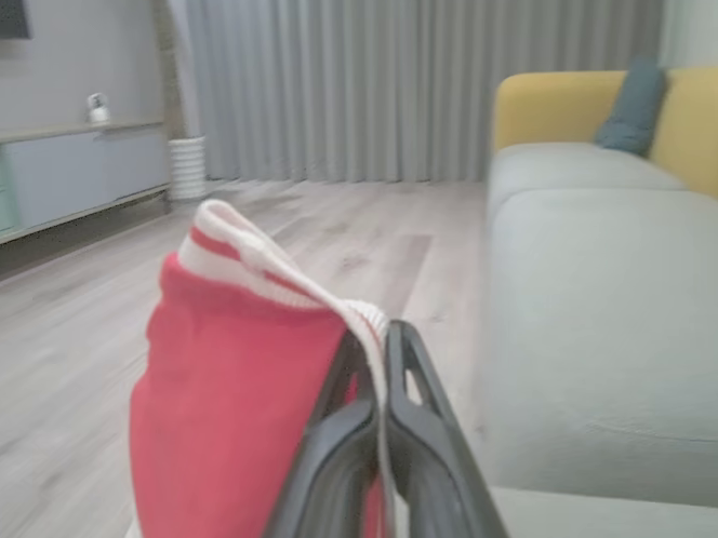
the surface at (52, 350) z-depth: 5 ft
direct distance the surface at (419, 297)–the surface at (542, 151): 3 ft
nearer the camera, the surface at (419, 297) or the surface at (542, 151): The surface at (419, 297)
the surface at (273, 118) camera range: 12 ft
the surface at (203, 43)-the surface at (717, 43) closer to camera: The surface at (717, 43)
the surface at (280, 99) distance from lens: 12 ft
